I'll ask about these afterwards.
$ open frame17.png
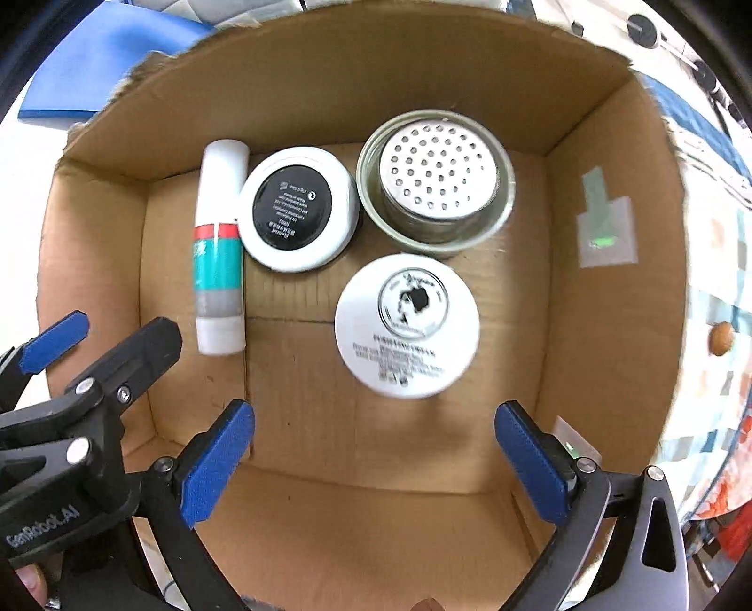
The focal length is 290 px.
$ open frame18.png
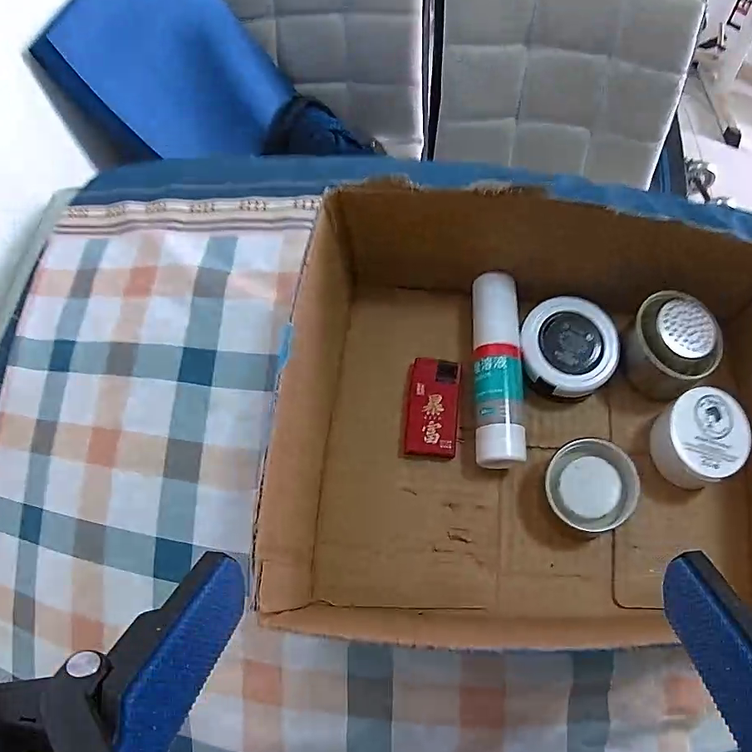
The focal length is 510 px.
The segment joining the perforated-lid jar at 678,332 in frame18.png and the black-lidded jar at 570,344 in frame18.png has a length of 0.078 meters.
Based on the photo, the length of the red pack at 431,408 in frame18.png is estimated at 0.071 meters.
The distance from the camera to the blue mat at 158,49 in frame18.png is 0.473 meters.
